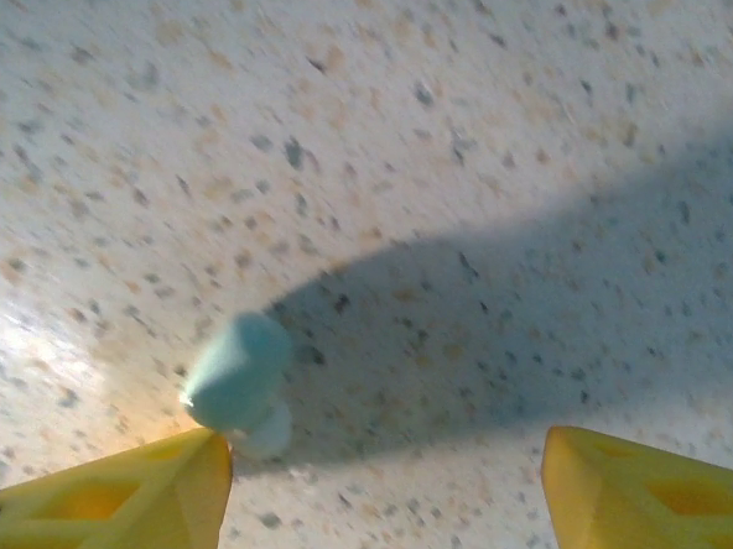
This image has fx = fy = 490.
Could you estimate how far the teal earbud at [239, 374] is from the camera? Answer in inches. 3.3in.
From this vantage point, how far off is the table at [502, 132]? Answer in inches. 3.7in.
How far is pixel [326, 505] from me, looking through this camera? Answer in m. 0.102m.
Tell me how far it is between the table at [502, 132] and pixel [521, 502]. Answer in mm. 83mm.
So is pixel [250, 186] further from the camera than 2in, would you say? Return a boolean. True
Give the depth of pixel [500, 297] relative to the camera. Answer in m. 0.100m.
